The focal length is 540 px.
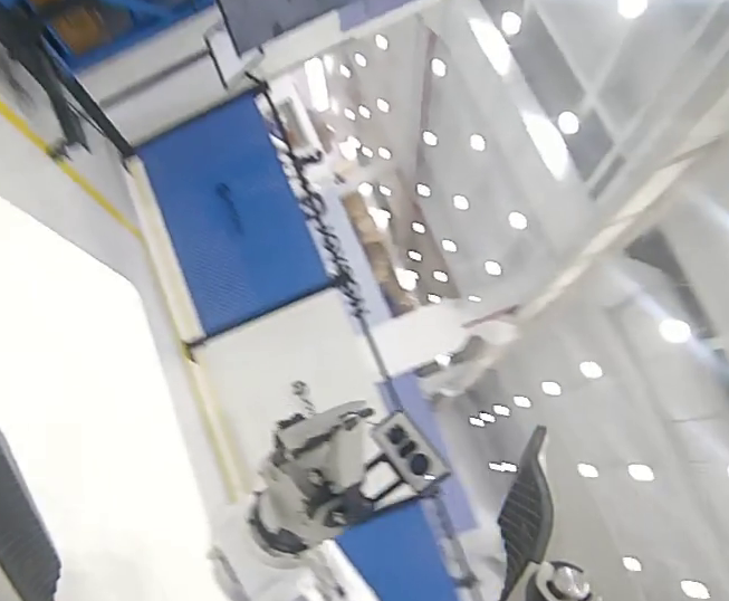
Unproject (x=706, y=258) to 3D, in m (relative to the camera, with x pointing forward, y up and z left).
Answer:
(8.476, 0.552, -4.827)

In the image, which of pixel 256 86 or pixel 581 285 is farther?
pixel 581 285

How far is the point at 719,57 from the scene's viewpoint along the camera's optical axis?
6.679m

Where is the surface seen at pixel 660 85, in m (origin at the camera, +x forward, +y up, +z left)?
(7.447, 2.549, -3.537)

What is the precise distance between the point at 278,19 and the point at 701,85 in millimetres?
5984

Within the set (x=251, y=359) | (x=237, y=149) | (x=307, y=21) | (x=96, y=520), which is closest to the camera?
(x=96, y=520)

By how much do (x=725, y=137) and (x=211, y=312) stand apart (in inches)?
290.55

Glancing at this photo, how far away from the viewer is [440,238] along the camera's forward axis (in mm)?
9069

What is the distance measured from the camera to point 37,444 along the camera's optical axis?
0.431m

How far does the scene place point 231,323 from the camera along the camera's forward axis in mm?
3400

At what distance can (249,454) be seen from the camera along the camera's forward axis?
10.488 ft

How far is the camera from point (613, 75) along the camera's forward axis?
807.6cm

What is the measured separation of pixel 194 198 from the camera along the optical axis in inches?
141.96

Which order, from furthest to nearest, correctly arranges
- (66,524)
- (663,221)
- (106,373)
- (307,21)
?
(663,221), (307,21), (106,373), (66,524)

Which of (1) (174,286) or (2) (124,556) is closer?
(2) (124,556)

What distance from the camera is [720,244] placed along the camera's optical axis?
26.952 feet

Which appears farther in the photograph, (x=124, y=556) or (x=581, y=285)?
(x=581, y=285)

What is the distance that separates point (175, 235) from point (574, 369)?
746.9cm

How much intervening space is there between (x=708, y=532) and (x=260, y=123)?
8.912m

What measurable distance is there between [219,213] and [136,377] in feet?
9.804

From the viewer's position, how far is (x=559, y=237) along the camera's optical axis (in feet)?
28.742

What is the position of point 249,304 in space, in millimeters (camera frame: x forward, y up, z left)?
(3415, -18, 730)

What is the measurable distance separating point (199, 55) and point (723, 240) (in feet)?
25.105
